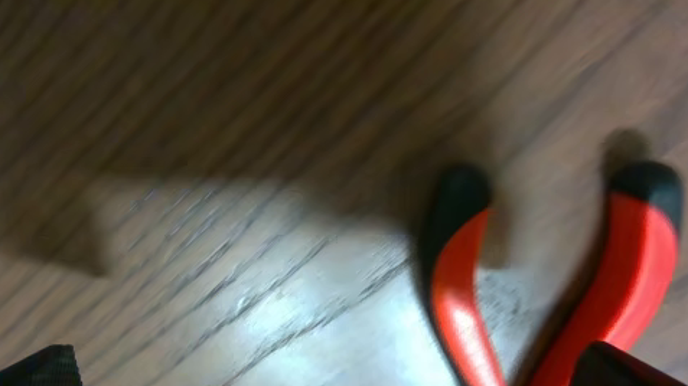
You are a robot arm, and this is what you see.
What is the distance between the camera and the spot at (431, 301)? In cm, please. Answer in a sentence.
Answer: The estimated depth of the spot at (431, 301) from the camera is 11.8 cm.
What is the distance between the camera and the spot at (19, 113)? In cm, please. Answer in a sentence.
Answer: The estimated depth of the spot at (19, 113) from the camera is 9.8 cm.
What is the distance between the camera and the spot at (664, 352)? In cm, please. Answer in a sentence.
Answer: The estimated depth of the spot at (664, 352) from the camera is 13.2 cm.
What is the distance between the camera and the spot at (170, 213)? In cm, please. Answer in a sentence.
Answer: The estimated depth of the spot at (170, 213) from the camera is 10.8 cm.
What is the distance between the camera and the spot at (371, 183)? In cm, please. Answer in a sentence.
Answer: The estimated depth of the spot at (371, 183) from the camera is 11.0 cm.
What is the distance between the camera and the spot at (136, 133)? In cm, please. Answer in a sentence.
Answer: The estimated depth of the spot at (136, 133) from the camera is 10.2 cm.
